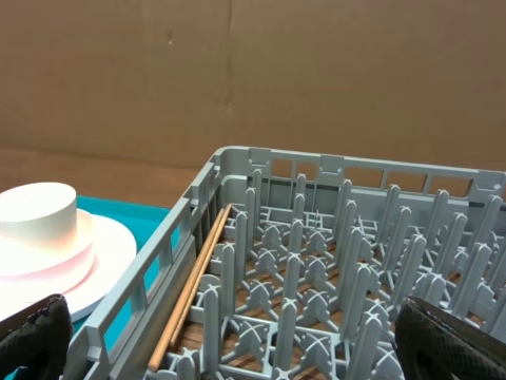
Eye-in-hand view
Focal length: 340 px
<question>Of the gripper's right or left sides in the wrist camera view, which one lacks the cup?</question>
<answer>right</answer>
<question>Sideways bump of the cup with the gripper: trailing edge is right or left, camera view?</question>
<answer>right</answer>
